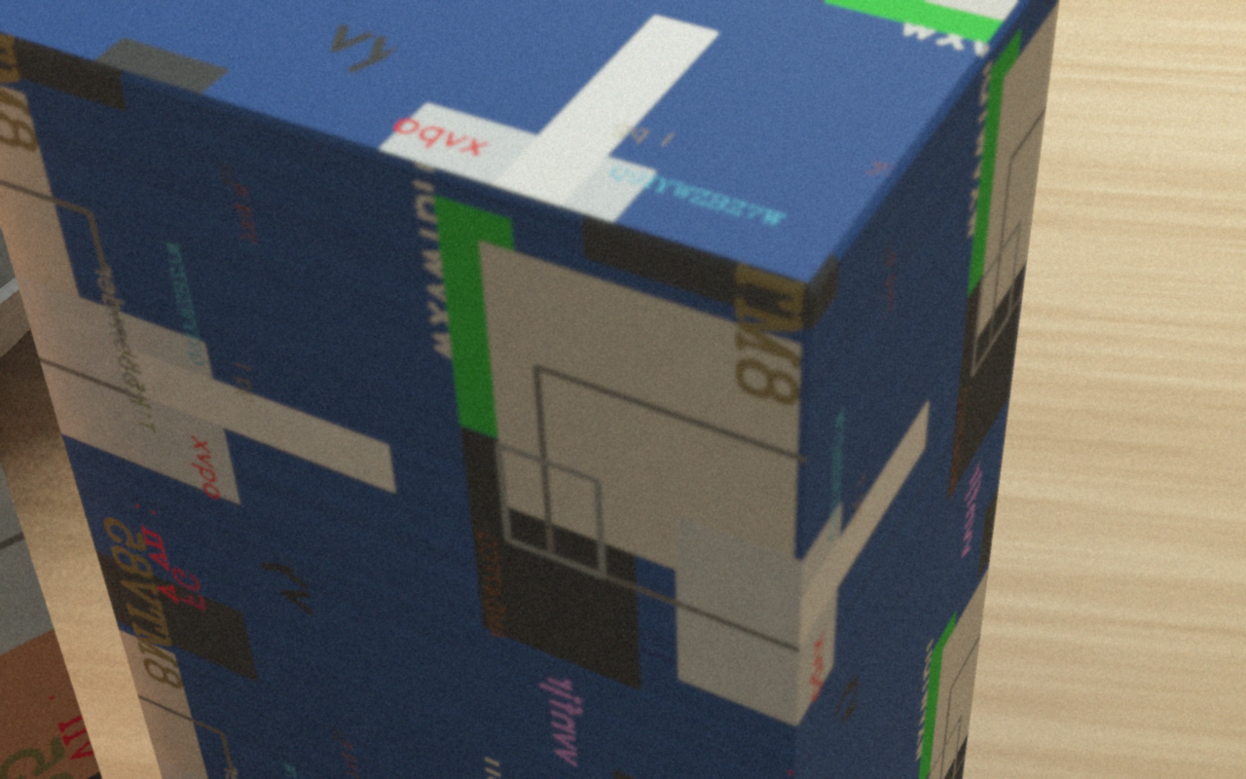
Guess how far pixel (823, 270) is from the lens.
about 19.1 cm
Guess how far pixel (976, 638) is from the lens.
about 30.7 cm
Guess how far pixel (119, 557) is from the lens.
about 28.2 cm
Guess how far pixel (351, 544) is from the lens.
about 25.2 cm
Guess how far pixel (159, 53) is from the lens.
about 22.1 cm
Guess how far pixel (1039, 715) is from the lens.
about 35.4 cm
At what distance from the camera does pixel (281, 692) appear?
about 28.3 cm
